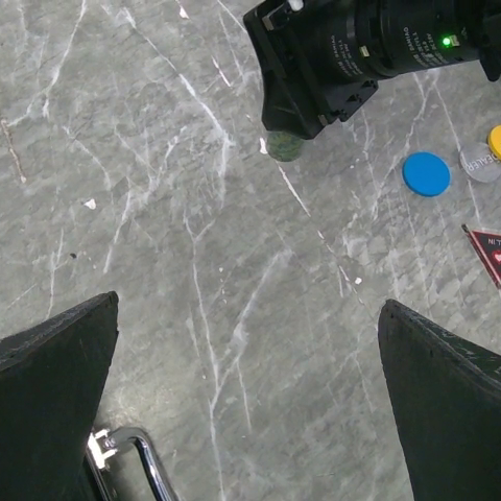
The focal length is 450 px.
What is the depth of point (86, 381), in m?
0.123
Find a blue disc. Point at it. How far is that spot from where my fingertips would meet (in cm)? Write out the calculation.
Where the fingertips would meet: at (246, 306), depth ≈ 14.9 cm
Blue disc: at (424, 171), depth ≈ 46.8 cm
Ahead = object depth - fingertip depth = 46.8 - 14.9 = 31.9 cm
Right of the fingertips ≈ 17.2 cm
Down from the fingertips ≈ -10.2 cm
Total distance = √(ahead² + right² + down²) = √(31.9² + 17.2² + (-10.2)²) = 37.6 cm
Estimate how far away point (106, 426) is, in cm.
35.6
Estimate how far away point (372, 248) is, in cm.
43.5
